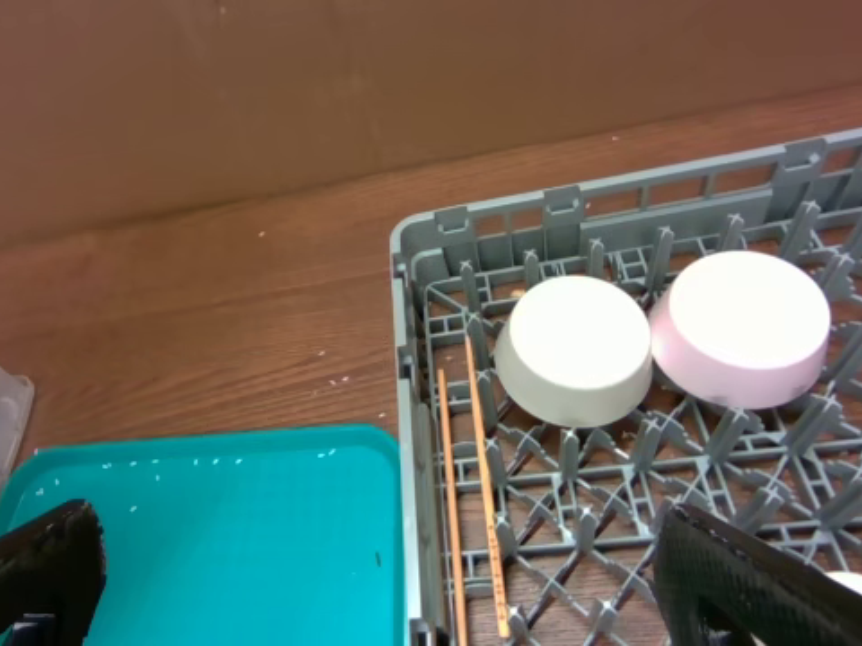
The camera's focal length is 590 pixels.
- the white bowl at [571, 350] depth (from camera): 16.2 in
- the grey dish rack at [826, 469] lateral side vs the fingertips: Right
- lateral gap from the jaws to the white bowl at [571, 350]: 5.3 in to the right
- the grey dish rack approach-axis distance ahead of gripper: 9.9 in
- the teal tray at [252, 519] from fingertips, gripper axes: 4.3 in to the left / 11.6 in down / 12.3 in forward
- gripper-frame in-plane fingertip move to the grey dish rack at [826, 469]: 12.2 in to the right / 7.4 in down
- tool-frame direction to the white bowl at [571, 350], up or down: Down
